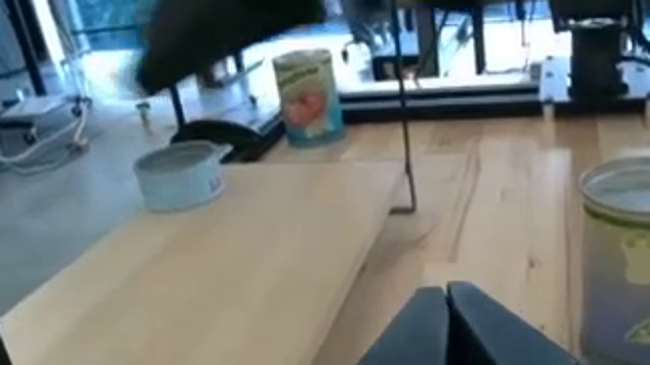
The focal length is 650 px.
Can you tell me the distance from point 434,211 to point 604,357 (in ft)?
0.74

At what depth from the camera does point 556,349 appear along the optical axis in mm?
77

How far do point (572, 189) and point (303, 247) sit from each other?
0.25 m

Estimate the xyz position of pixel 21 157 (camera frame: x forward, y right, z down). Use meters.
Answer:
(3.467, -1.544, -0.125)

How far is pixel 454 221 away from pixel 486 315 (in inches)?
17.00

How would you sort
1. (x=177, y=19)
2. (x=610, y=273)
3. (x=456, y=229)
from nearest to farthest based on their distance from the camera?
(x=177, y=19) < (x=610, y=273) < (x=456, y=229)

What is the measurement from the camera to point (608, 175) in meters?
0.32

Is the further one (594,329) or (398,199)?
(398,199)

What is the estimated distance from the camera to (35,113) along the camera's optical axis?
3.83 metres

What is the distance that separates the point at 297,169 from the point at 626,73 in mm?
407

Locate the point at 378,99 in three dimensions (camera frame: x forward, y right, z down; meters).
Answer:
(0.809, 0.068, -0.103)

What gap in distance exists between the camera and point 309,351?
325 mm

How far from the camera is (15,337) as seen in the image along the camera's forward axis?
37.5 centimetres

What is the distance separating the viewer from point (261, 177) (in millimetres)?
547

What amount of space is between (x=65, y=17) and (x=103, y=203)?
80.75 inches

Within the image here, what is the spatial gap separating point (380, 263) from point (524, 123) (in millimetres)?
314

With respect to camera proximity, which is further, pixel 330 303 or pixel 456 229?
pixel 456 229

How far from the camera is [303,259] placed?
1.335 feet

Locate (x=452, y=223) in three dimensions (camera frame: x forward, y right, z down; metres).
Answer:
(0.509, 0.102, 0.033)

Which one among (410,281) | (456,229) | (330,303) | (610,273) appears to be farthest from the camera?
(456,229)

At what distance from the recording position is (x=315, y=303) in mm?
358

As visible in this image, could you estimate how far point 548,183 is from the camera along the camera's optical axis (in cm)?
54.8

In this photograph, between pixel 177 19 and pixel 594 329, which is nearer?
pixel 177 19
